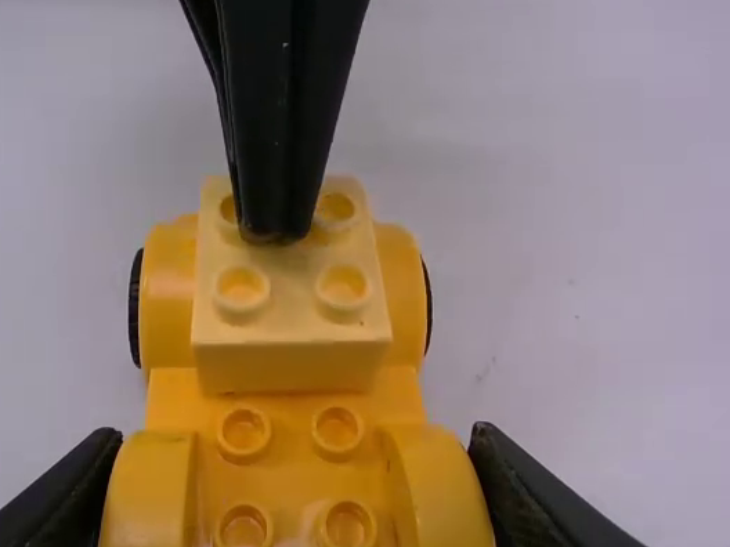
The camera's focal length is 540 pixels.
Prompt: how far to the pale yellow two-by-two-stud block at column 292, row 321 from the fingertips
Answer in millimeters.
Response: 26 mm

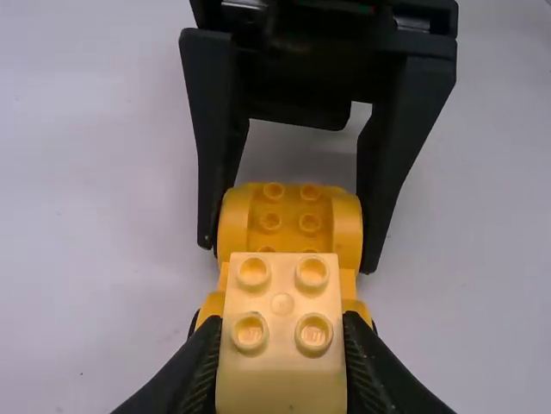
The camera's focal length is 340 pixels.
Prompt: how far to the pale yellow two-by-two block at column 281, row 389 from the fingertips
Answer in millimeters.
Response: 16 mm

